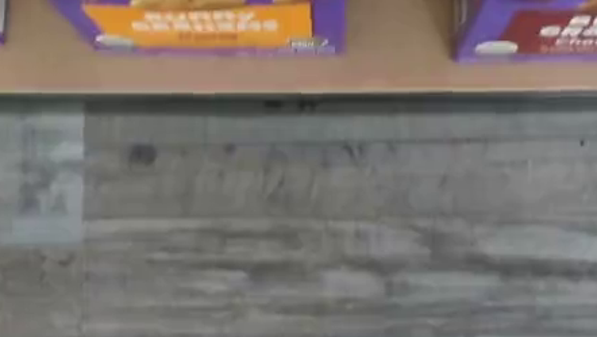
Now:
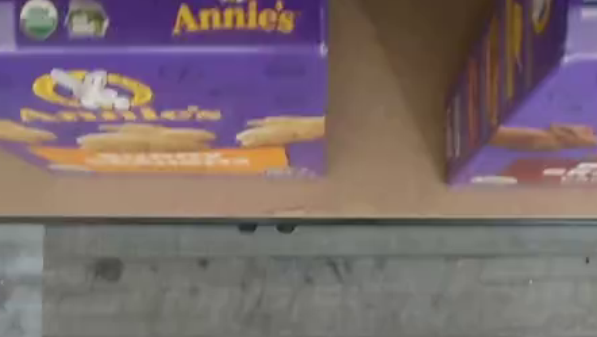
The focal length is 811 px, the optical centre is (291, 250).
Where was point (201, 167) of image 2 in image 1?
[234, 35]
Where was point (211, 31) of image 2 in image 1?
out of view
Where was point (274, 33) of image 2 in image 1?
out of view
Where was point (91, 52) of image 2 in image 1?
out of view
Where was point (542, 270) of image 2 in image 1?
[539, 152]
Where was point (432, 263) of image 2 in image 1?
[439, 147]
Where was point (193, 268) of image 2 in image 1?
[220, 154]
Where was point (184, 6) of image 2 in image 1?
out of view
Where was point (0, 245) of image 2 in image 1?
[44, 133]
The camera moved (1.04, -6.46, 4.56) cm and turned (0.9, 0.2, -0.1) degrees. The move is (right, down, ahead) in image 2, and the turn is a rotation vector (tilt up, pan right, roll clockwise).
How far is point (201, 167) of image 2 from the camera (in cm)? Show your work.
Match in image 1: (234, 35)
Lens distortion: small
Without the rotation = (234, 35) rotated by (-0.9, -0.2, 0.1) degrees = (232, 48)
Shift in y = 48 - 167 = -119 px
Pixels from centre = 48 - 250 = -202 px
Depth = (focal length * move down - pixels from centre * move ahead) / shift = (811 * (-6.46) - (-202) * 4.56) / (-119) = (-5239.06 - (-921.12)) / (-119) = -4317.94 / (-119) = 36.3 cm
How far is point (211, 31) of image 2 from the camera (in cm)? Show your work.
Match in image 1: out of view, so can't triangulate
Depth ~ 21.0 cm
